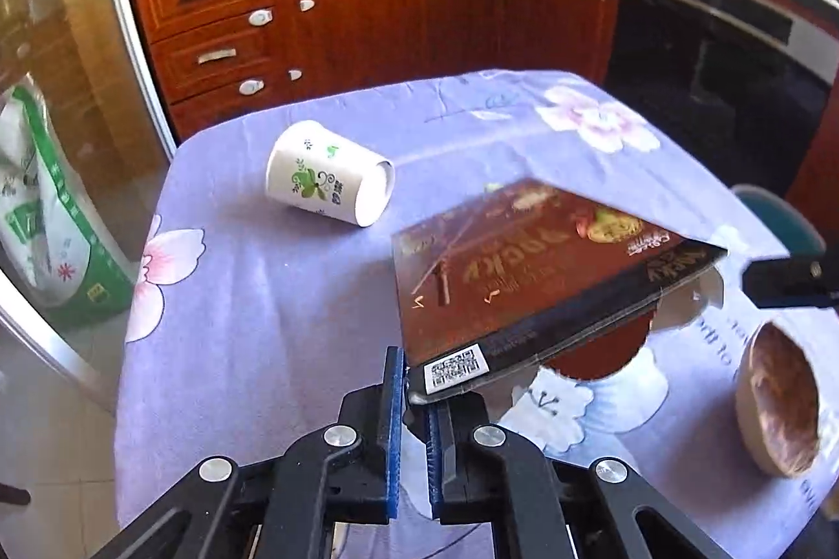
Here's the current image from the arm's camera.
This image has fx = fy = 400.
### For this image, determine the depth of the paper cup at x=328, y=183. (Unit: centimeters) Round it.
27 centimeters.

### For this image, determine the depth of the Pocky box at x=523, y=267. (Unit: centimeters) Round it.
14 centimeters.

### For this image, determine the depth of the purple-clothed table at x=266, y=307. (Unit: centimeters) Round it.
26 centimeters.

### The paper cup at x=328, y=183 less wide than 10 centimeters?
Yes.

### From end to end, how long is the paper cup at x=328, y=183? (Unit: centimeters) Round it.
10 centimeters.

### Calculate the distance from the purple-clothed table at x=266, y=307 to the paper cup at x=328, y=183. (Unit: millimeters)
97 millimeters.

